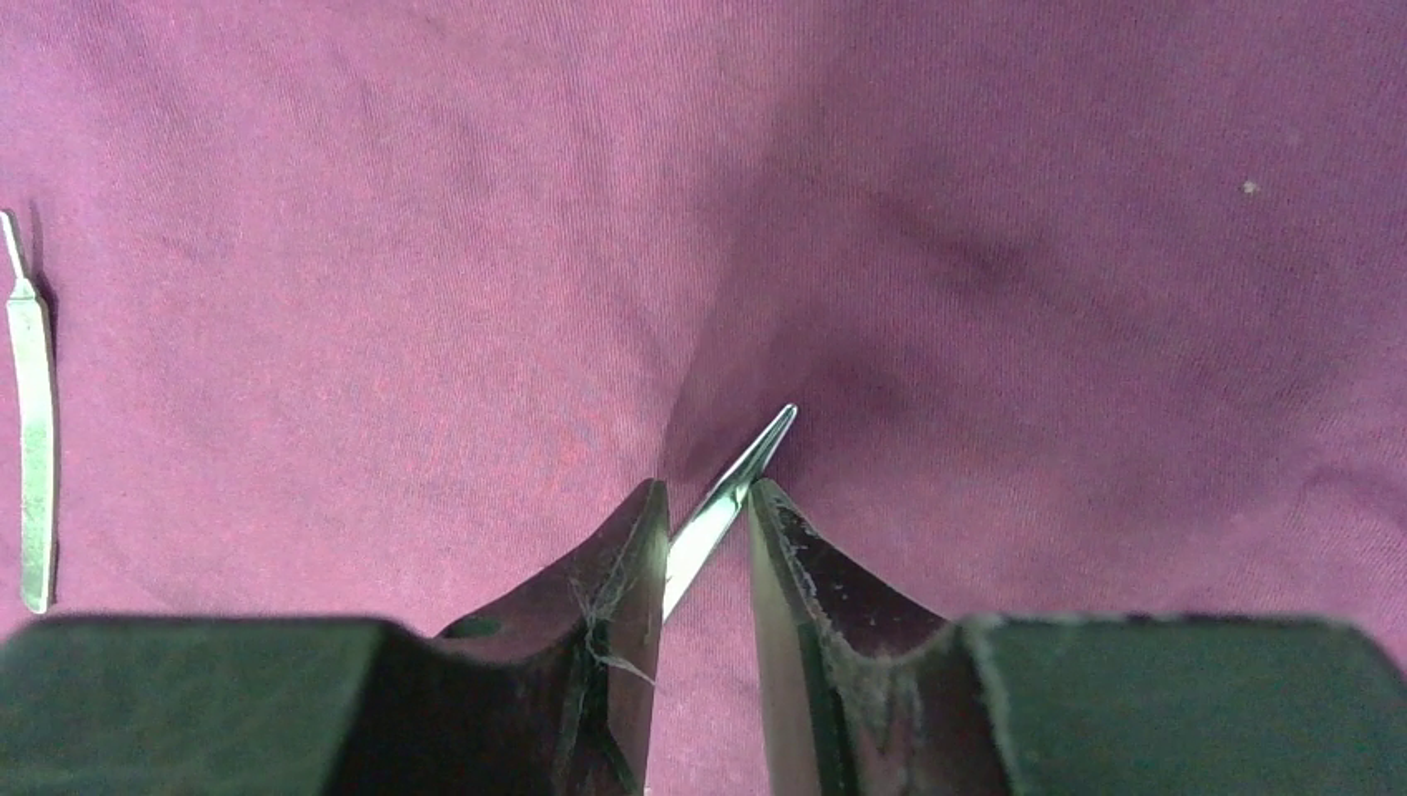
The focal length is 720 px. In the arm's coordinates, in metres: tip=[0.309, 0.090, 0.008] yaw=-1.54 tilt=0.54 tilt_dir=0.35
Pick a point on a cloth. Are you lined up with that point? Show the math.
Cloth: pixel (462, 247)
Spot straight below the gripper: (709, 488)
Offset right in the image ≈ -0.049 m
Offset up in the image ≈ 0.050 m
Image right, in the arm's axes = (cos(yaw), sin(yaw)) = (cos(-1.54), sin(-1.54)) = (0.031, -1.000)
Image up, in the arm's axes = (-sin(yaw), cos(yaw)) = (1.000, 0.031)
Move = offset right × image right + offset up × image up = -0.049 × (0.031, -1.000) + 0.050 × (1.000, 0.031) = (0.048, 0.051) m
Target = tip + move = (0.309, 0.090) + (0.048, 0.051) = (0.357, 0.141) m
Distance to move = √(0.048² + 0.051²) = 0.070 m
Lined up (within 0.02 m)? 0.070 ≥ 0.02, so no
